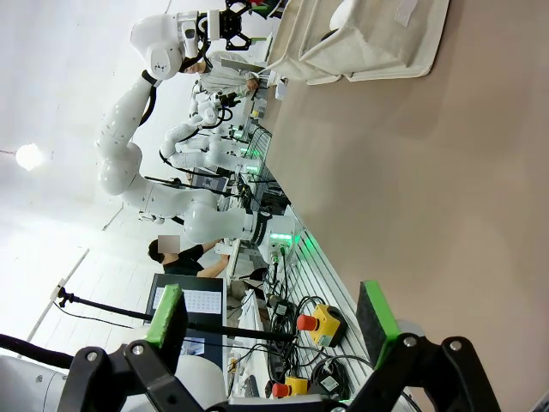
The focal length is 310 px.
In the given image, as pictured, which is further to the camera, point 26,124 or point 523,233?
point 26,124

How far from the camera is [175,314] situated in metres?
0.12

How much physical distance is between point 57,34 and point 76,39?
1.149 ft

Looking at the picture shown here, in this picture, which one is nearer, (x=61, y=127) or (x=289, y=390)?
(x=289, y=390)

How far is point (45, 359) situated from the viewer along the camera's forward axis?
30.7 cm

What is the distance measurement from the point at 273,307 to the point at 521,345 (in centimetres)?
94.8

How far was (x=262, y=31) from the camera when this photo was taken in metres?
4.32

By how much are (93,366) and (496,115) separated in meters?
0.34

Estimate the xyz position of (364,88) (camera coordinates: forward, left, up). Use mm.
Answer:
(526, -162, 224)

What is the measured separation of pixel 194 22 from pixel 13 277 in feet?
13.07

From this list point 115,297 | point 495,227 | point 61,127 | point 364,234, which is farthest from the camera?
point 61,127

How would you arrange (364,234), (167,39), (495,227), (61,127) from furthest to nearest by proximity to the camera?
(61,127)
(167,39)
(364,234)
(495,227)

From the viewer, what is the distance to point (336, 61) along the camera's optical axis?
457mm

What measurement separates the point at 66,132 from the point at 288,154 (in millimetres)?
4356

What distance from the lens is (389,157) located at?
16.19 inches

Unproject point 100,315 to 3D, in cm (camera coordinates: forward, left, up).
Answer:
(287.5, 187.2, -111.5)

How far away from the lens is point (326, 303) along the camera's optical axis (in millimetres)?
796

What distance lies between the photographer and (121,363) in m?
0.09

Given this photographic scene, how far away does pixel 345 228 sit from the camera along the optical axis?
0.50 meters

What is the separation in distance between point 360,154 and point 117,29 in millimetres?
4549

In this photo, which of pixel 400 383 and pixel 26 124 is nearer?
pixel 400 383

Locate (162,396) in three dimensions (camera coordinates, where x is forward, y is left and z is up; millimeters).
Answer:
(72, 31, -51)

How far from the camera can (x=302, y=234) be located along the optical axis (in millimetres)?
1056
